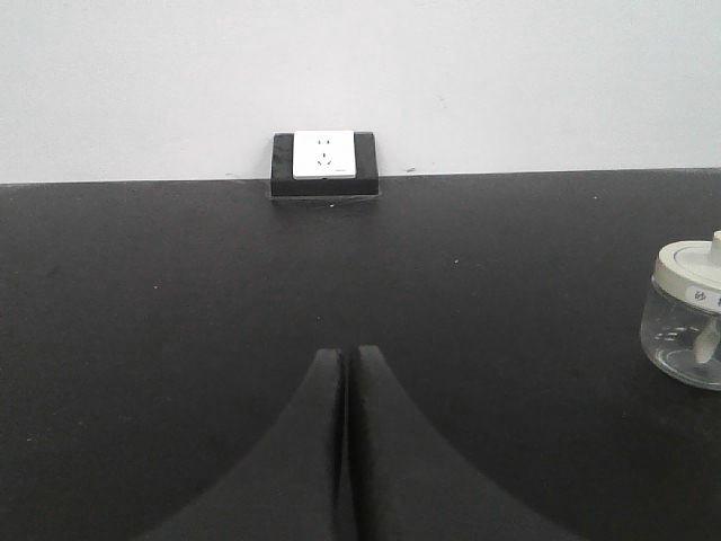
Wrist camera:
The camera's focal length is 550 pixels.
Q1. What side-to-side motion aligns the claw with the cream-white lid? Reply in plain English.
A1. The left-right offset of the cream-white lid with respect to the end effector is 218 millimeters to the right.

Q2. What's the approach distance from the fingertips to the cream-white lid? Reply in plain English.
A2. The approach depth from the fingertips to the cream-white lid is about 215 millimeters.

